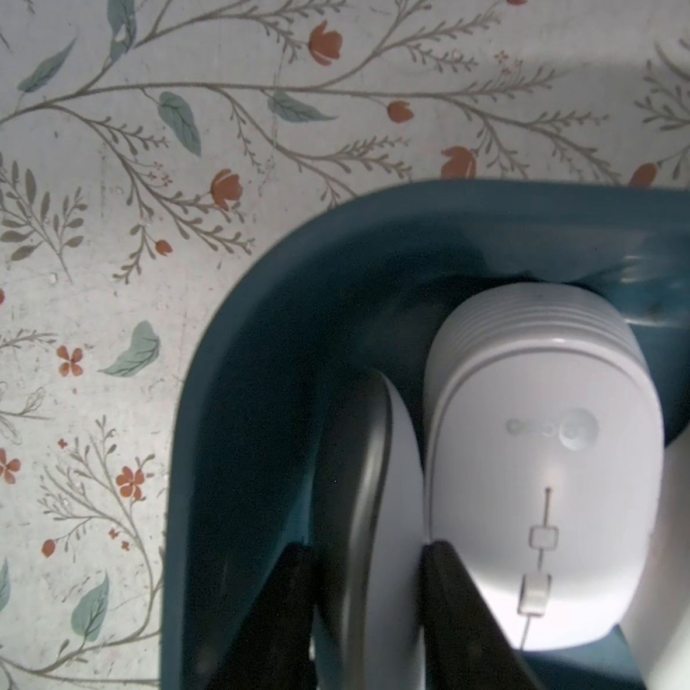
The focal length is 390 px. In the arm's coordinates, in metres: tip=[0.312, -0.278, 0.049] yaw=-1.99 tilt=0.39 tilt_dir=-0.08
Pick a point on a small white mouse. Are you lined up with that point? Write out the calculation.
Small white mouse: pixel (542, 462)
Spot straight below the gripper: (362, 561)
Gap right in the picture ≈ 0.042 m
Gap up in the picture ≈ 0.023 m
Picture right, in the arm's axes = (cos(yaw), sin(yaw)) = (cos(-1.99), sin(-1.99)) = (-0.407, -0.913)
Picture up, in the arm's axes = (-sin(yaw), cos(yaw)) = (0.913, -0.407)
Move = gap right * picture right + gap up * picture up = 0.042 * (-0.407, -0.913) + 0.023 * (0.913, -0.407) = (0.004, -0.048) m
Target = tip + move = (0.312, -0.278) + (0.004, -0.048) = (0.316, -0.326) m
Distance to move = sqrt(0.004^2 + (-0.048)^2) = 0.048 m
Lined up (within 0.02 m)? 0.048 >= 0.02, so no
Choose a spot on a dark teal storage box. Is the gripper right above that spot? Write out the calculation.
Dark teal storage box: pixel (226, 365)
Spot straight below the gripper: (362, 561)
Gap right in the picture ≈ -0.021 m
Gap up in the picture ≈ 0.047 m
Picture right, in the arm's axes = (cos(yaw), sin(yaw)) = (cos(-1.99), sin(-1.99)) = (-0.407, -0.913)
Picture up, in the arm's axes = (-sin(yaw), cos(yaw)) = (0.913, -0.407)
Move = gap right * picture right + gap up * picture up = -0.021 * (-0.407, -0.913) + 0.047 * (0.913, -0.407) = (0.051, 0.000) m
Target = tip + move = (0.312, -0.278) + (0.051, 0.000) = (0.363, -0.278) m
Distance to move = sqrt(0.051^2 + 0.000^2) = 0.051 m
Lined up (within 0.02 m)? 0.051 >= 0.02, so no
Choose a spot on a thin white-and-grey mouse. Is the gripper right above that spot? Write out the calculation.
Thin white-and-grey mouse: pixel (373, 474)
Spot straight below the gripper: (362, 561)
Gap right in the picture ≈ 0.004 m
Gap up in the picture ≈ 0.026 m
Picture right, in the arm's axes = (cos(yaw), sin(yaw)) = (cos(-1.99), sin(-1.99)) = (-0.407, -0.913)
Picture up, in the arm's axes = (-sin(yaw), cos(yaw)) = (0.913, -0.407)
Move = gap right * picture right + gap up * picture up = 0.004 * (-0.407, -0.913) + 0.026 * (0.913, -0.407) = (0.022, -0.014) m
Target = tip + move = (0.312, -0.278) + (0.022, -0.014) = (0.334, -0.292) m
Distance to move = sqrt(0.022^2 + (-0.014)^2) = 0.026 m
Lined up (within 0.02 m)? 0.026 >= 0.02, so no
